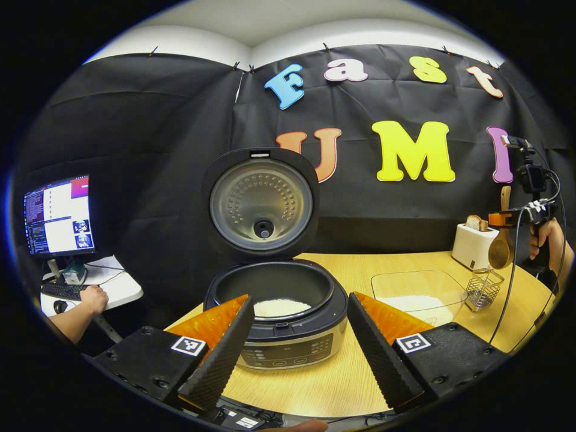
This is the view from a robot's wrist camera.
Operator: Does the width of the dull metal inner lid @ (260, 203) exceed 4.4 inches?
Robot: yes
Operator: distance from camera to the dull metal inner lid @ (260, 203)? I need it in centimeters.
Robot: approx. 35 centimeters
